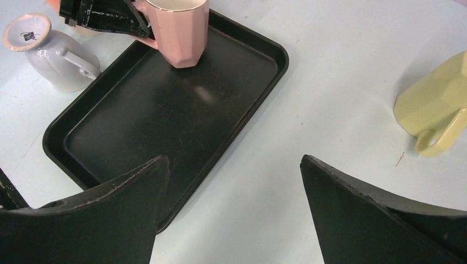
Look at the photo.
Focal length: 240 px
### If the robot was trying to centre the mug at <430, 106>, did its aim overshoot to the right?
no

### If the gripper is at the image centre, which way, right or left, must it move in the image to get away from the mug at <430, 106>?
left

